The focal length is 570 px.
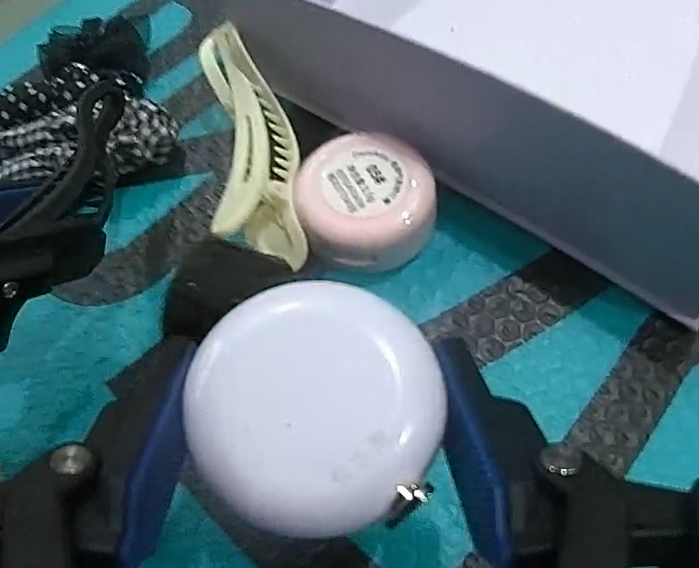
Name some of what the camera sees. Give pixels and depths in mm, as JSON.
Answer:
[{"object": "round white case", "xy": [314, 418], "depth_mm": 95}]

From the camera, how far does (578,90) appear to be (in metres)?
0.225

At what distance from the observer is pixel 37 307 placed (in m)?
0.201

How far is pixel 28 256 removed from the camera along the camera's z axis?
0.126 metres

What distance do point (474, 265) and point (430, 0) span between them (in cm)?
15.4

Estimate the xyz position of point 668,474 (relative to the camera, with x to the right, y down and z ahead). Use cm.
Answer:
(10.2, 6.4, 15.3)

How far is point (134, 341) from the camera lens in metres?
0.193

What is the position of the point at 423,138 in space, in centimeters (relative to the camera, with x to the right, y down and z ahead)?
(2.8, -5.3, 20.0)

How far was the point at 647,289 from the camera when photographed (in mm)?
176

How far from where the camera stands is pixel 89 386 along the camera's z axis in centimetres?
18.5

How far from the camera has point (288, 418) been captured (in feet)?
0.312

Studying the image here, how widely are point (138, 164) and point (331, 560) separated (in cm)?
17.4

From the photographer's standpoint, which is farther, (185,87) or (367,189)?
(185,87)

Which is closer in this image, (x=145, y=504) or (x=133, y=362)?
(x=145, y=504)

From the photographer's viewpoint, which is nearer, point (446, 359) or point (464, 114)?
point (446, 359)

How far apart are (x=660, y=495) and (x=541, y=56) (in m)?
0.216

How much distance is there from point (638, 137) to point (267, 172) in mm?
154

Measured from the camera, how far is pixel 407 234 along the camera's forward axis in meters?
0.184
